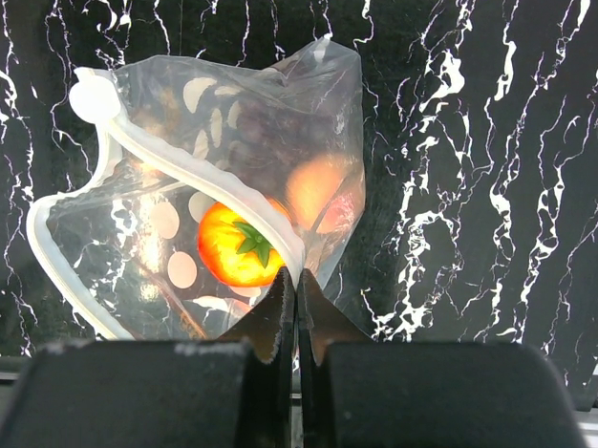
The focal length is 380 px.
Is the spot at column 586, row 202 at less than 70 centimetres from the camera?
Yes.
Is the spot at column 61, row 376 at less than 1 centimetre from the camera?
No.
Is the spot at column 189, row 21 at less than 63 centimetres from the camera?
Yes.
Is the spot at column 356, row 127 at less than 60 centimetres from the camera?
Yes.
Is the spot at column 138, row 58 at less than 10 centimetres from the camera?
No.
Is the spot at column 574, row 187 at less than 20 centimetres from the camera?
No.
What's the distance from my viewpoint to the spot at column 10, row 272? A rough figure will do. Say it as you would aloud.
Thirty-nine centimetres.
